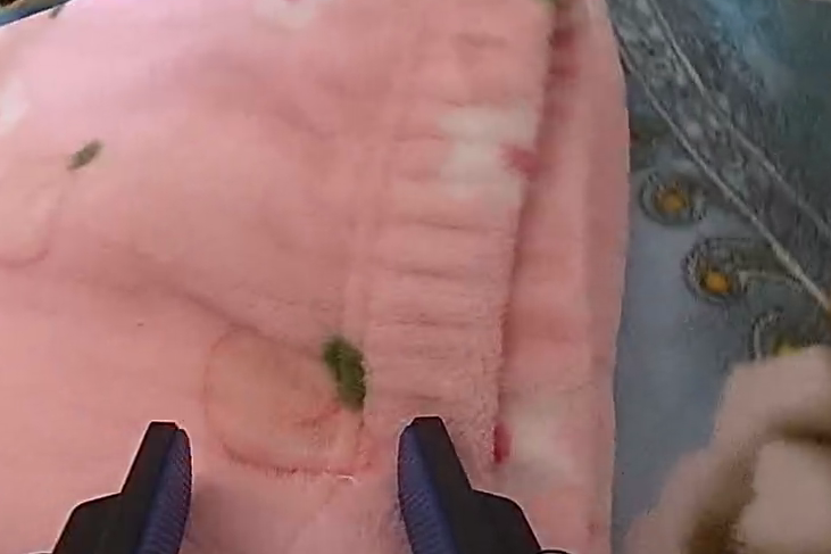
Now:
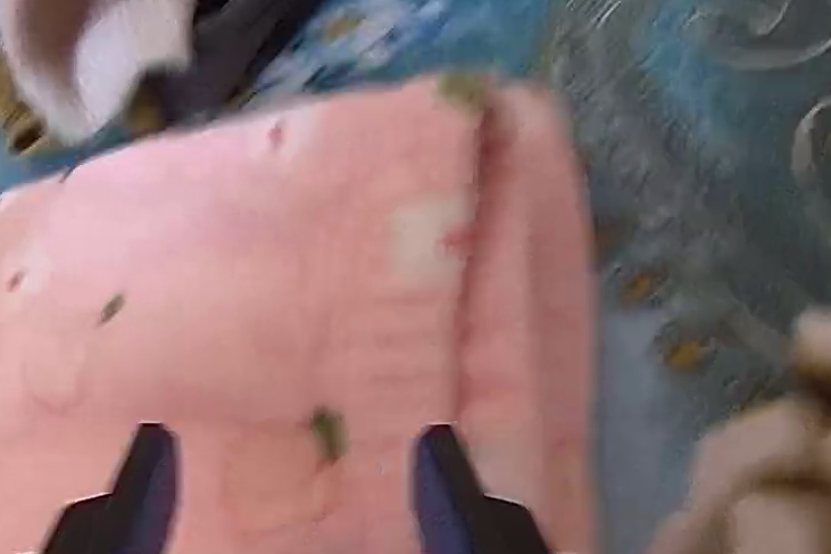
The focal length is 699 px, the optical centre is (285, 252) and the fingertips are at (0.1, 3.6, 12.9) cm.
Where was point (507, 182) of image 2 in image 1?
[573, 82]
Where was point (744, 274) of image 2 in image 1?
[780, 209]
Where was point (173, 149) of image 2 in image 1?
out of view
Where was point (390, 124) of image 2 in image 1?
out of view
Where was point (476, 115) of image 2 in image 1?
[548, 6]
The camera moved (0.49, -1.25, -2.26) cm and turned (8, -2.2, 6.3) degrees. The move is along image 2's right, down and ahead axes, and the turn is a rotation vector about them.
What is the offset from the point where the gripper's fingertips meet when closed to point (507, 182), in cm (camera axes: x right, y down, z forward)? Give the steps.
Same point in image 1: (573, 82)
Lens distortion: too large to triangulate
Depth ≈ 18.3 cm
Right of the camera ≈ 6.1 cm
Down from the camera ≈ -1.9 cm
Offset = (right, down, depth) − fingertips = (6.1, -1.9, 18.3) − (0.1, 3.6, 12.9) = (6.0, -5.5, 5.4) cm
Is that point where the fingertips would close? no
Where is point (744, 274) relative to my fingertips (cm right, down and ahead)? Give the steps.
Same point in image 1: (780, 209)
Lens distortion: too large to triangulate
Depth ≈ 17.0 cm
Right of the camera ≈ 13.2 cm
Down from the camera ≈ 0.6 cm
Offset = (right, down, depth) − fingertips = (13.2, 0.6, 17.0) − (0.1, 3.6, 12.9) = (13.1, -3.0, 4.1) cm
Is that point where the fingertips would close? no
